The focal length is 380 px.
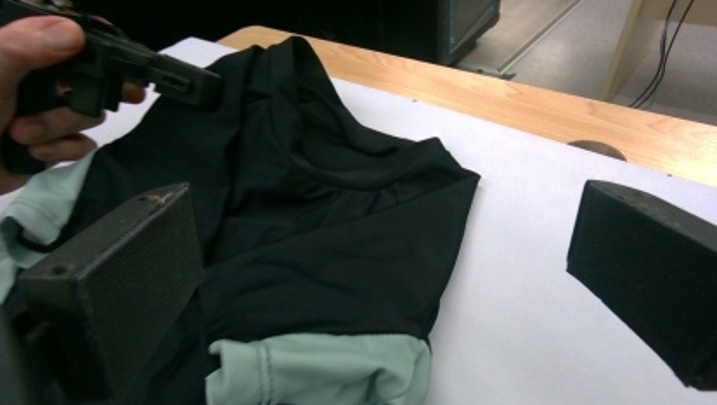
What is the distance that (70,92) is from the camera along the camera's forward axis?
24.6cm

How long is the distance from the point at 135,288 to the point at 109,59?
219mm

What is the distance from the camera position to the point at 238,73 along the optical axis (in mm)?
260

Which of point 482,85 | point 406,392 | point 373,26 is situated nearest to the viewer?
point 406,392

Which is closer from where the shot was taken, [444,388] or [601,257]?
[601,257]

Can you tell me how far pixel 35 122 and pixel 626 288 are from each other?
1.026 feet

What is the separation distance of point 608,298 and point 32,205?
284 millimetres

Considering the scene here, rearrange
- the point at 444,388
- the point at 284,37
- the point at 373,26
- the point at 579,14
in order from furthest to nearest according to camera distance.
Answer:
the point at 579,14 > the point at 373,26 > the point at 284,37 > the point at 444,388

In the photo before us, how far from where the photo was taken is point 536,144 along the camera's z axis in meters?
0.286

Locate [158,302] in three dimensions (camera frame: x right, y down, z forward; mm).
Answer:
(-39, 19, 72)

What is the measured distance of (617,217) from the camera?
0.079 m

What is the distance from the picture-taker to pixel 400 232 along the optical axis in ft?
0.743

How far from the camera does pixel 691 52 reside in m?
1.582

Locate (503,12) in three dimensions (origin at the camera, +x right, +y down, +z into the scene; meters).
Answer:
(0.815, -1.069, 2.109)

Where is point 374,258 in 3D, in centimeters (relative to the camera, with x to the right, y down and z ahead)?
(0.9, 3.1, 21.0)

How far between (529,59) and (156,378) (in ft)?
6.300

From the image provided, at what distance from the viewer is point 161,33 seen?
786 millimetres

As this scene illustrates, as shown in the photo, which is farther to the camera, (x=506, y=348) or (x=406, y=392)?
(x=506, y=348)

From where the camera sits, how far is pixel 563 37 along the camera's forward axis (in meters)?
1.822

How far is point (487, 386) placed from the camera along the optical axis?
17.4 cm

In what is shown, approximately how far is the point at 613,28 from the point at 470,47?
676mm

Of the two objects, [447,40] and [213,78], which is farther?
[447,40]

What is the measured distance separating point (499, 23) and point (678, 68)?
0.846m
